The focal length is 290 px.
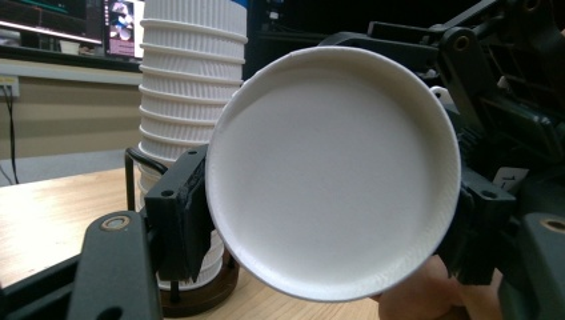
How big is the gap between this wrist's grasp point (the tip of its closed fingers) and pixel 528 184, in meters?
0.09

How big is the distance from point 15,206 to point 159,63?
0.30 meters

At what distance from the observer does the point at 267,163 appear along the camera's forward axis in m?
0.08

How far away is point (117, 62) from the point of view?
42.91 inches

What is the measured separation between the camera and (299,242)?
8.3cm

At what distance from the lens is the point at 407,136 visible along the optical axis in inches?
3.28

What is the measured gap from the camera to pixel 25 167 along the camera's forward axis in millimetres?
1345

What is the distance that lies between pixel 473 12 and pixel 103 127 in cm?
168.8

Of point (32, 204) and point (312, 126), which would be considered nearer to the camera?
point (312, 126)

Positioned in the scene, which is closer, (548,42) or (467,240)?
(467,240)

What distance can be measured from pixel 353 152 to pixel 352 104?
1.4cm

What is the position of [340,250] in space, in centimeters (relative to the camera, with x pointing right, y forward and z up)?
(1.6, 8.2, -2.6)

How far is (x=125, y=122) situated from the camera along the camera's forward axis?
5.116 ft

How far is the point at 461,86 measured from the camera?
0.11 m

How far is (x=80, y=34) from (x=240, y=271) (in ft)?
6.10

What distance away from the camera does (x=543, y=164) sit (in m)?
0.12

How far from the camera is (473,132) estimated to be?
125mm

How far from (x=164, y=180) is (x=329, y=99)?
0.169ft

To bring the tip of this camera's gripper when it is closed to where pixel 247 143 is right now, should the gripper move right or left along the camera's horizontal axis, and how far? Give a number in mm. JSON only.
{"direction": "left", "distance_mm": 20}

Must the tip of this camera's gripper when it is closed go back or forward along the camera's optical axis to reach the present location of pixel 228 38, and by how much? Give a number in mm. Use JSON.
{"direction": "forward", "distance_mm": 93}

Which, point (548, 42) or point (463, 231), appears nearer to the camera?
point (463, 231)

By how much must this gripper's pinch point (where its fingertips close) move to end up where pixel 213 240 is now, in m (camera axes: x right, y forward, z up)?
(-0.071, 0.144, -0.069)

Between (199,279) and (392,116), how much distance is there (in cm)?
23.2

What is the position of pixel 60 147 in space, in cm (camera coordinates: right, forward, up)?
(-103.9, 134.2, 6.1)

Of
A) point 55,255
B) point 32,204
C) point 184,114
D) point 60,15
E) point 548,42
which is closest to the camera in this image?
point 548,42

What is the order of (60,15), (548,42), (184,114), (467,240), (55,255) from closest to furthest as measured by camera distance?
1. (467,240)
2. (548,42)
3. (184,114)
4. (55,255)
5. (60,15)

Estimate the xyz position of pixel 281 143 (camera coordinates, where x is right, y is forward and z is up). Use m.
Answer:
(0.000, 0.084, 0.005)
